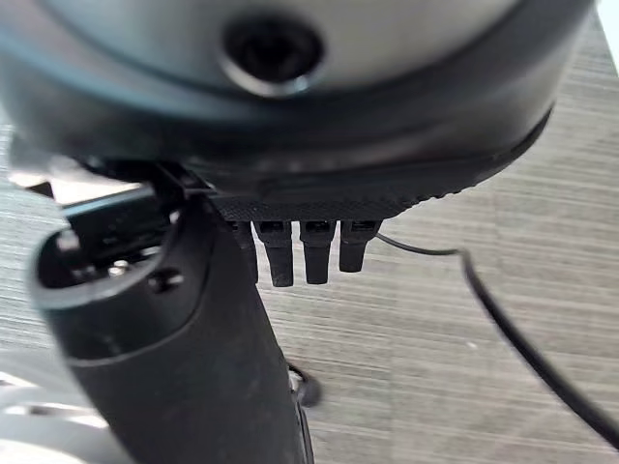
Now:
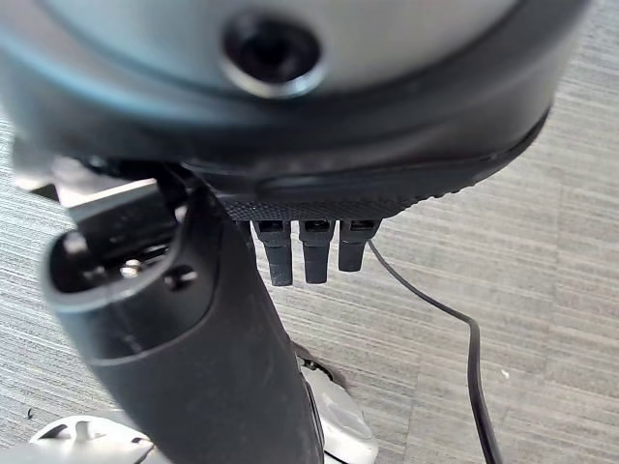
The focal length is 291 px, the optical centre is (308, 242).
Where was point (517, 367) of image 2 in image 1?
[482, 338]
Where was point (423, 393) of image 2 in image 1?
[399, 375]
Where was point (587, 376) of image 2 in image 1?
[546, 338]
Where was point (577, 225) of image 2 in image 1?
[510, 204]
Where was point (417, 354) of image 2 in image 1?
[388, 338]
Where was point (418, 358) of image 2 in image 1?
[389, 341]
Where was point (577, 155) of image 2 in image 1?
hidden
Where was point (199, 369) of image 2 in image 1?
on the gripper
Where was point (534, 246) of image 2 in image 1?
[476, 226]
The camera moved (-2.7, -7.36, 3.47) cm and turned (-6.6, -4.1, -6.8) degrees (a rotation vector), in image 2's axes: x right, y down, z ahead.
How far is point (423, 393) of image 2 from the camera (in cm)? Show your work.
Same point in image 1: (399, 375)
Lens distortion: small
With the camera's turn undone = (399, 375) rotated by (6.6, 4.1, 6.8) degrees = (403, 350)
Shift in y = 350 - 393 = -43 px
Pixels from centre = 350 - 242 = 108 px
Depth = (focal length * move down - pixels from centre * move ahead) / shift = (291 * (-7.36) - 108 * 3.47) / (-43) = (-2141.76 - 374.76) / (-43) = -2516.52 / (-43) = 58.5 cm
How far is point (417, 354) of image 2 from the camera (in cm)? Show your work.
Same point in image 1: (388, 338)
Lens distortion: small
With the camera's turn undone = (388, 338) rotated by (6.6, 4.1, 6.8) degrees = (398, 313)
Shift in y = 313 - 354 = -41 px
Pixels from centre = 313 - 242 = 71 px
Depth = (focal length * move down - pixels from centre * move ahead) / shift = (291 * (-7.36) - 71 * 3.47) / (-41) = (-2141.76 - 246.37) / (-41) = -2388.13 / (-41) = 58.2 cm
